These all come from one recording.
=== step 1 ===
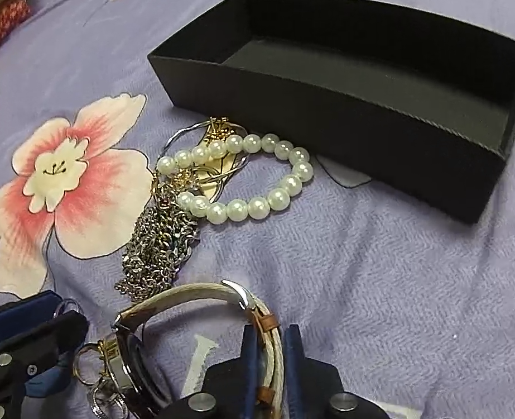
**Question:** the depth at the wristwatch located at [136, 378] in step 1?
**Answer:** 10.9 centimetres

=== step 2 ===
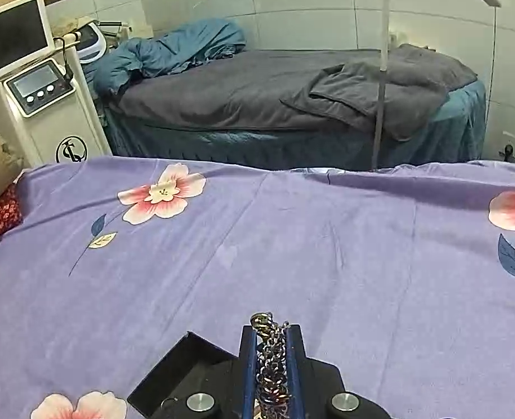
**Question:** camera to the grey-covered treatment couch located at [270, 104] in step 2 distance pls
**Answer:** 89.7 centimetres

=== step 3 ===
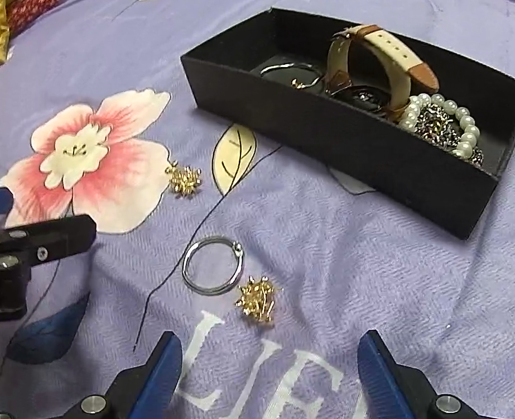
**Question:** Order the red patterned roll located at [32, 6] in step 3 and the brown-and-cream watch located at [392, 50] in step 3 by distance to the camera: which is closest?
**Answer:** The brown-and-cream watch

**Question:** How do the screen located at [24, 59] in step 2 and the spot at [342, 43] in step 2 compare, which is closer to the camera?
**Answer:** The screen located at [24, 59] in step 2

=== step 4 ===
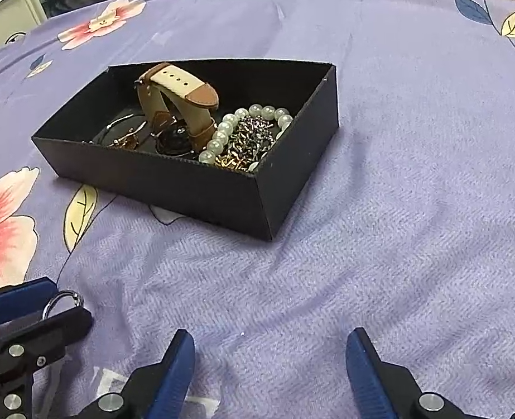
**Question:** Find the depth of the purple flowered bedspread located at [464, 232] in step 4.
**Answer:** 13.1 centimetres

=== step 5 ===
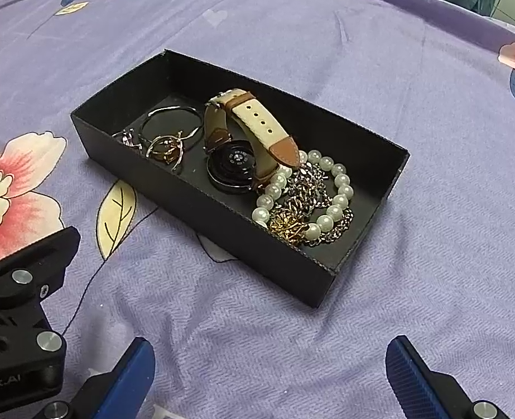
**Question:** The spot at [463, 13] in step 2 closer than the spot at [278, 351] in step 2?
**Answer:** No

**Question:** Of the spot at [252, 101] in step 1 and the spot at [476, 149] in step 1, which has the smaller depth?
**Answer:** The spot at [476, 149] in step 1

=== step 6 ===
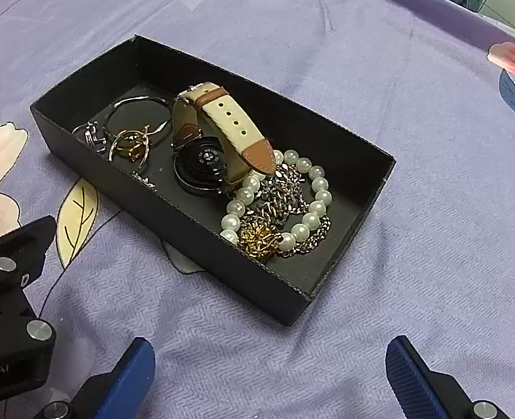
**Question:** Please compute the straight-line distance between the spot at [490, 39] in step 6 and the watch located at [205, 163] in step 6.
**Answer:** 40.7 centimetres

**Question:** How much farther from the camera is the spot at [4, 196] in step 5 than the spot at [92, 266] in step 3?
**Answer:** 4.1 centimetres

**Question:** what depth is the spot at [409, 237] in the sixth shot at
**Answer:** 18.8 centimetres

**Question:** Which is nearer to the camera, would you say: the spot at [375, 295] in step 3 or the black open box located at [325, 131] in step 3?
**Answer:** The spot at [375, 295] in step 3

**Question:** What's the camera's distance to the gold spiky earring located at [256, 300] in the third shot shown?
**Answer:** 13.8 centimetres

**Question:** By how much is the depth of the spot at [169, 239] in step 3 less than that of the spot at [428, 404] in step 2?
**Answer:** 6.3 centimetres

